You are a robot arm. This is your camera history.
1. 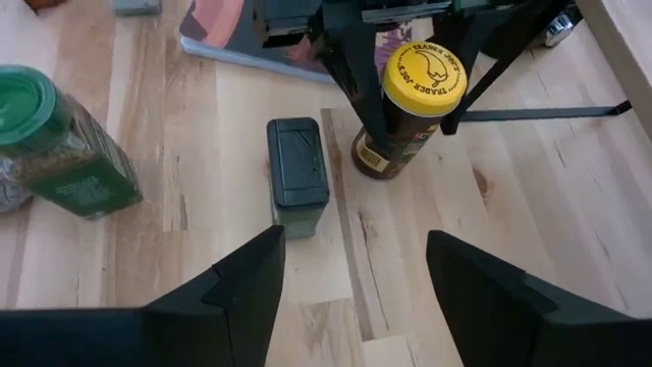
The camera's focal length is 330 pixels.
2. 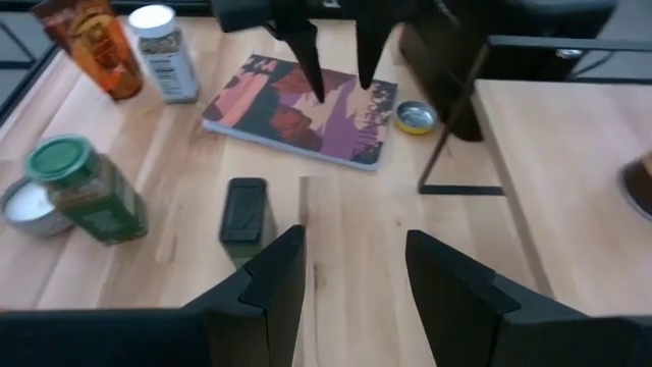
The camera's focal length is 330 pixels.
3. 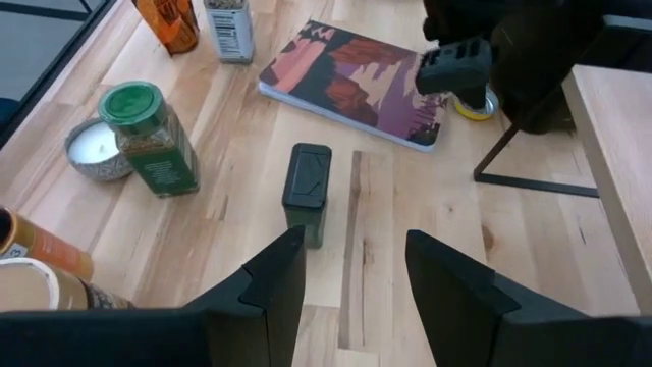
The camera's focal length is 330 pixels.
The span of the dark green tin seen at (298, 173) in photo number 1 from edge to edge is 3 cm.
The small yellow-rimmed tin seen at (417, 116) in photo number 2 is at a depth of 42 cm.
